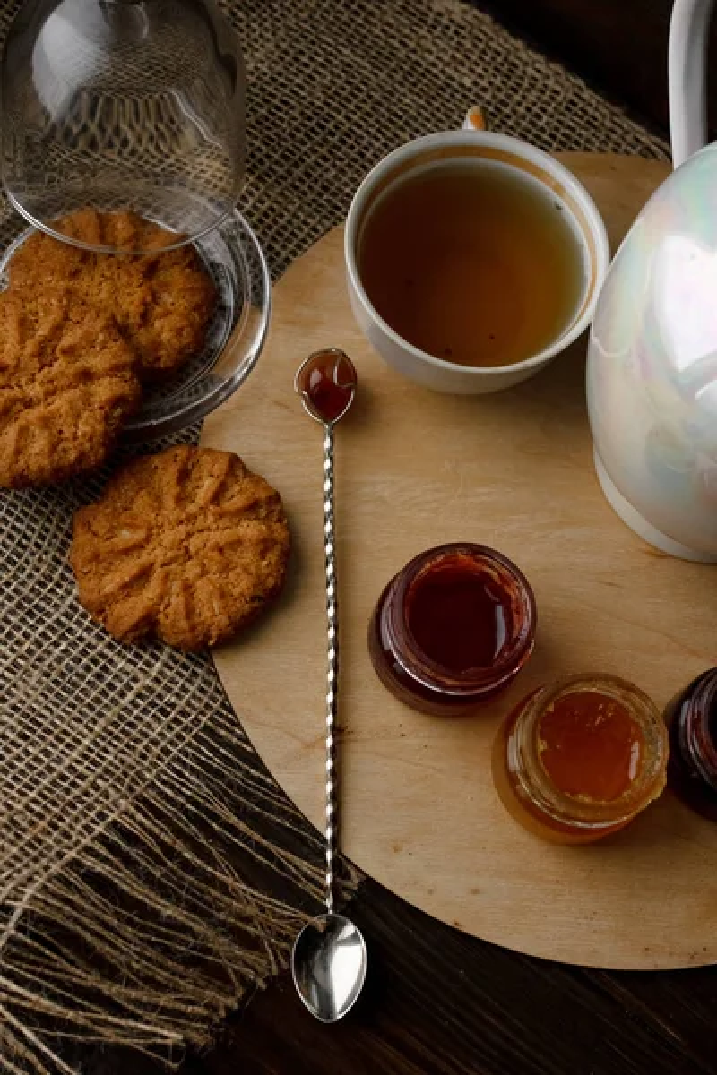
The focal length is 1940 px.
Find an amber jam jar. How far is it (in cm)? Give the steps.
Location: (579, 758)
Opposite edges: (504, 805), (656, 710)
Size in the image = sqrt((656 - 504)^2 + (805 - 710)^2) = 179 px
Physical size ≈ 6.2 cm
Distance from the camera = focal length * physical size / size in the image = 1940 * 6.2 / 179 = 67.2 cm
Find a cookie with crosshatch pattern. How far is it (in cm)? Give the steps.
Location: (181, 549)
Opposite edges: (77, 584), (284, 513)
Size in the image = sqrt((284 - 77)^2 + (584 - 513)^2) = 219 px
Physical size ≈ 7.8 cm
Distance from the camera = focal length * physical size / size in the image = 1940 * 7.8 / 219 = 69.1 cm
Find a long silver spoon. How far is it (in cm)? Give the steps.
Location: (330, 934)
Opposite edges: (330, 348), (330, 1020)
Size in the image = 1020 - 348 = 672 px
Physical size ≈ 23.8 cm
Distance from the camera = focal length * physical size / size in the image = 1940 * 23.8 / 672 = 68.7 cm
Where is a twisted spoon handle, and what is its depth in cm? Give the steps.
Location: (332, 658)
Opposite edges: (328, 425), (332, 909)
Size in the image = sqrt((332 - 328)^2 + (909 - 425)^2) = 484 px
Physical size ≈ 17.1 cm
Distance from the camera = focal length * physical size / size in the image = 1940 * 17.1 / 484 = 68.5 cm
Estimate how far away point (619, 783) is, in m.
0.67
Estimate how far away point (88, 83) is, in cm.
68.6
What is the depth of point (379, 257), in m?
0.70
